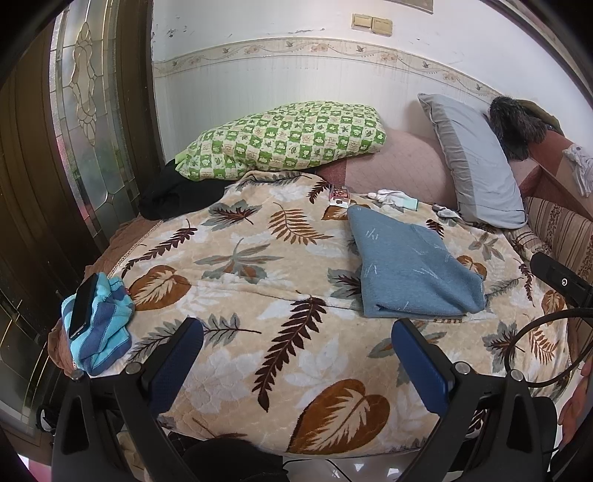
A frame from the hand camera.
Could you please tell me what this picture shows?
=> It shows a folded blue garment, pillows and other items on a surface covered in leaf-patterned fabric, with robot grippers in the foreground.
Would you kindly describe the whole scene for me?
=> A bed-like surface covered in beige fabric with a brown and grey leaf pattern fills most of the view, with pillows along the back and cloth items lying on it. Behind it is a pale wall with a decorative border, and a dark-framed panel of patterned glass stands on the left. Black gripper parts with blue pads reach in from the bottom.
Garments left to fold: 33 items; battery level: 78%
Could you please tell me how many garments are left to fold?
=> There are 33 items left to fold.
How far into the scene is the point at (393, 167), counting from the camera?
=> The point at (393, 167) sits 69.5 cm from the camera.
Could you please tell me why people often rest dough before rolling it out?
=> Resting lets the gluten relax, so the dough stretches more easily without springing back.
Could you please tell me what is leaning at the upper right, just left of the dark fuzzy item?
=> A grey pillow.
